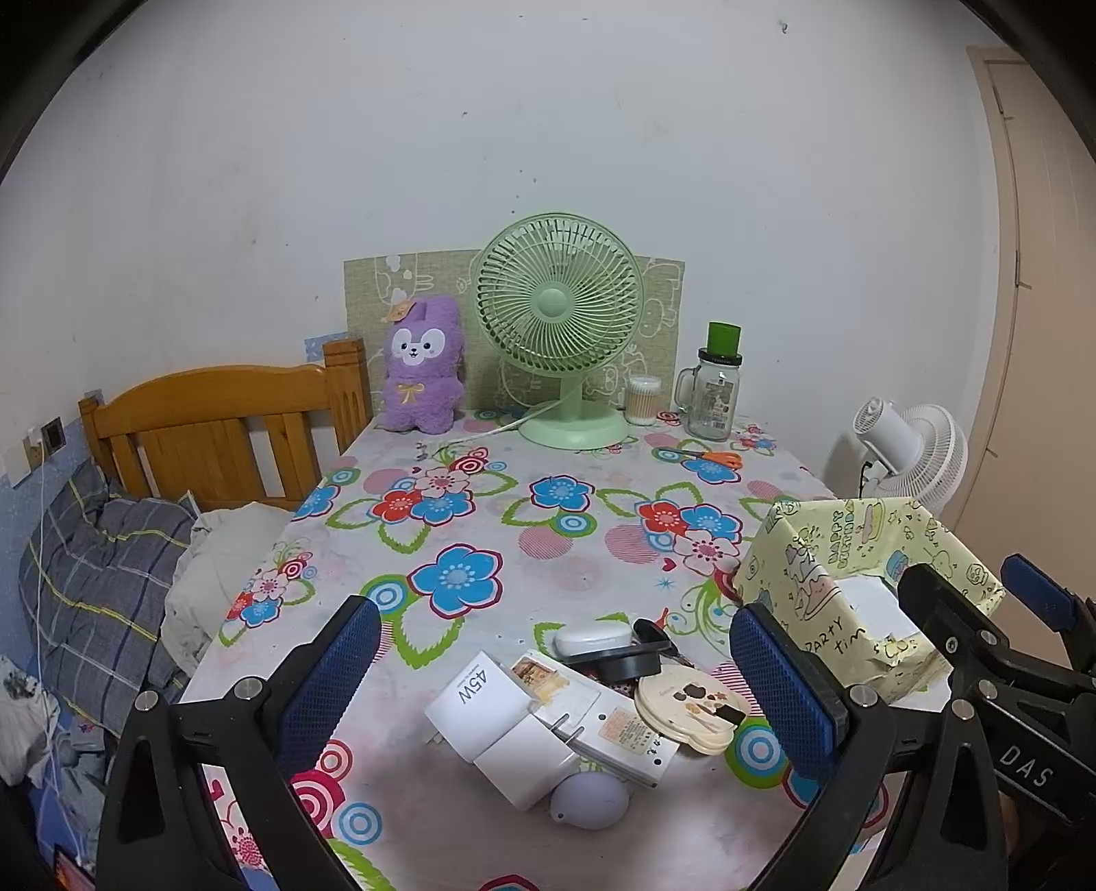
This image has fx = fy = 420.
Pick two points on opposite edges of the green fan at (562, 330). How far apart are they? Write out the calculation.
Physical span: about 19.8 cm
Edge pixels: (479, 320), (631, 339)
Span in pixels = sqrt((631 - 479)^2 + (339 - 320)^2) = 153 px
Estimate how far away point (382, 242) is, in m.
0.592
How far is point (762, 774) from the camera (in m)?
0.193
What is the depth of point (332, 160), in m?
0.501
